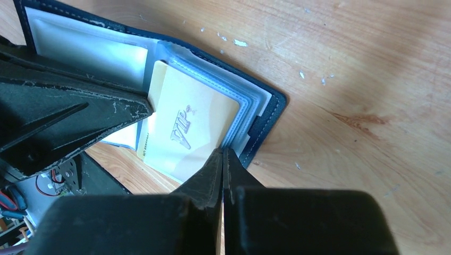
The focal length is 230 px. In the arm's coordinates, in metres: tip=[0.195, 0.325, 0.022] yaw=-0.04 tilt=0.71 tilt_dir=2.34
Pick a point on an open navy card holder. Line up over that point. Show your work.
Open navy card holder: at (266, 113)
Spot straight below the gripper: (225, 144)
Error right in the image ≈ 0.031 m
Error up in the image ≈ 0.030 m
Image right, in the arm's axes = (cos(yaw), sin(yaw)) = (cos(-0.04), sin(-0.04)) = (0.999, -0.040)
Image up, in the arm's axes = (-sin(yaw), cos(yaw)) = (0.040, 0.999)
Move = error right · image right + error up · image up = 0.031 · (0.999, -0.040) + 0.030 · (0.040, 0.999) = (0.032, 0.029) m
New position = tip + move = (0.195, 0.325) + (0.032, 0.029) = (0.227, 0.354) m
Length of the move = √(0.032² + 0.029²) = 0.043 m
Lined up before moving (within 0.02 m)? 0.043 ≥ 0.02, so no
